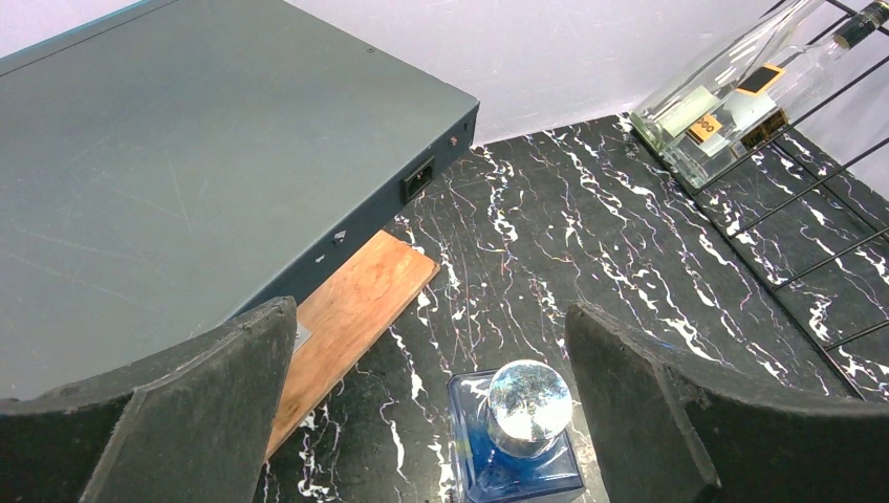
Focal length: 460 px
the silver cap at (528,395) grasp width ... 3.3 cm
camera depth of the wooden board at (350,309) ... 55.0 cm
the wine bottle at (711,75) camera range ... 66.6 cm
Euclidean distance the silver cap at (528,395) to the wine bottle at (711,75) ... 69.2 cm
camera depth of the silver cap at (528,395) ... 18.1 cm
